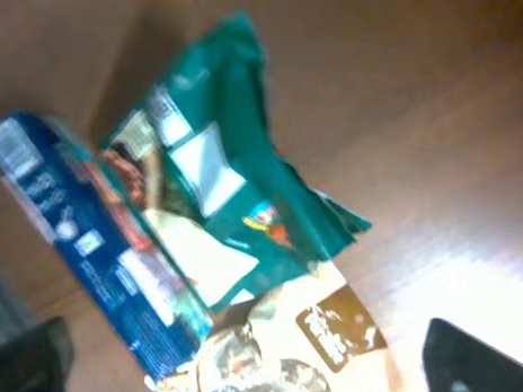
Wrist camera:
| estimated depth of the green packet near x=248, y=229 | 288 millimeters |
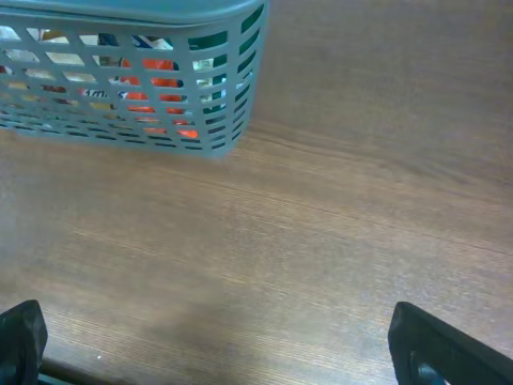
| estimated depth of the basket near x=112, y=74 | 263 millimeters |
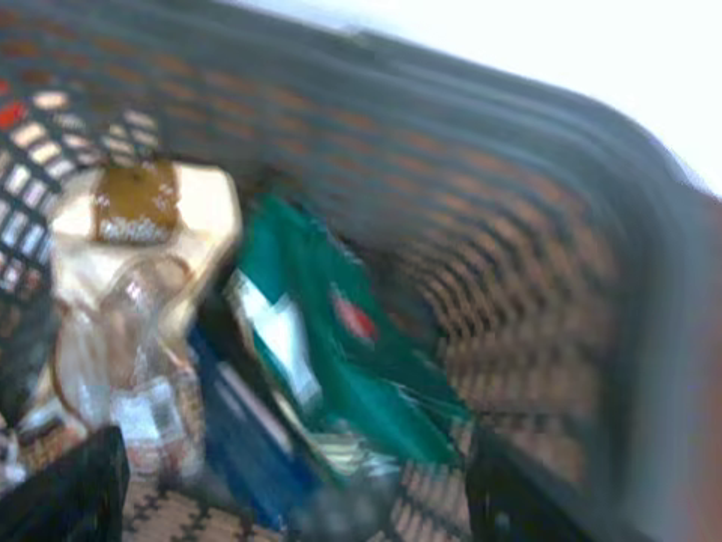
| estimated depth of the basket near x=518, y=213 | 275 millimeters |
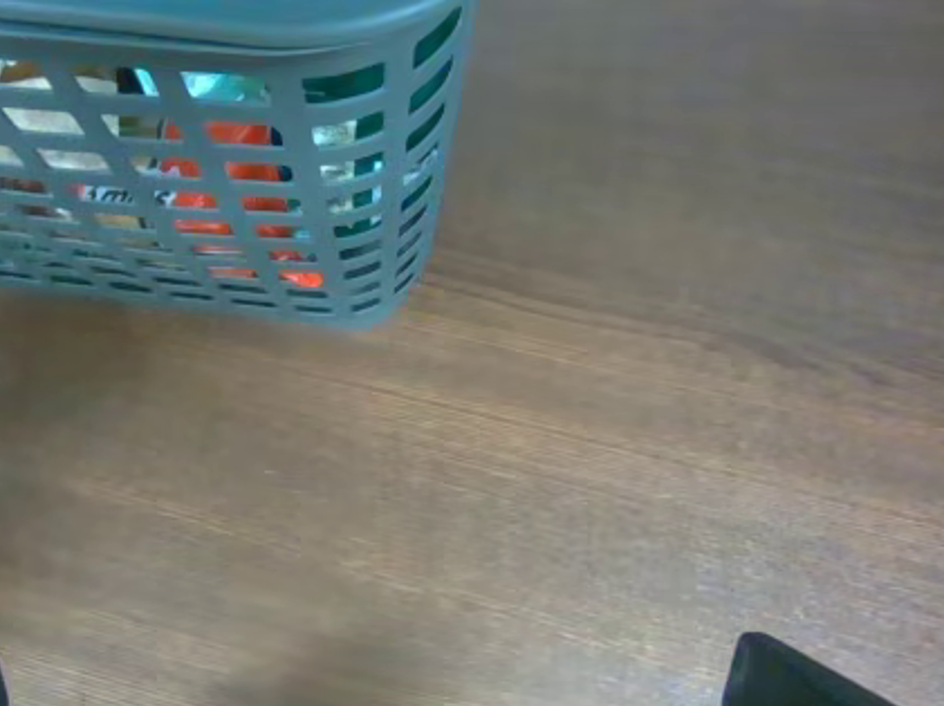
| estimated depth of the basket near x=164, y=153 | 260 millimeters |
